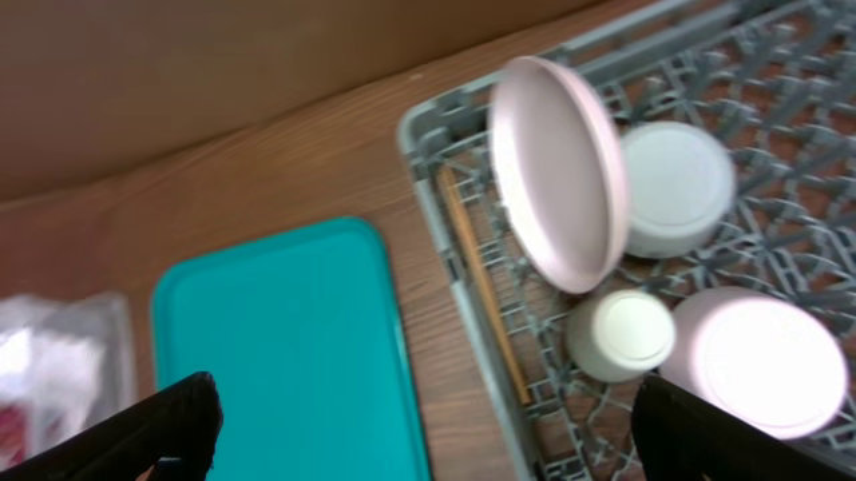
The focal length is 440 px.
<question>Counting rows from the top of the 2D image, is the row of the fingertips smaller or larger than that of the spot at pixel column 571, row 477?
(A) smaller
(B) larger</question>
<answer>(A)</answer>
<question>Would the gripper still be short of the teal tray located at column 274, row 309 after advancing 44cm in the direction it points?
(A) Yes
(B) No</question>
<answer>(B)</answer>
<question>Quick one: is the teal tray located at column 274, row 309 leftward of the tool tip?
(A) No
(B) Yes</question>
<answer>(B)</answer>
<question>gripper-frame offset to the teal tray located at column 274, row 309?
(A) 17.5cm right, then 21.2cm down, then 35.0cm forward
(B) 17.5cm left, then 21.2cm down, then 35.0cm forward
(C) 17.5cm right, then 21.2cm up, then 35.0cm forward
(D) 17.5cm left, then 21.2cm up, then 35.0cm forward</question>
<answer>(B)</answer>
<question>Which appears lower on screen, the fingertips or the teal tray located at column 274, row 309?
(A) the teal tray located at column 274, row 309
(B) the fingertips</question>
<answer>(B)</answer>
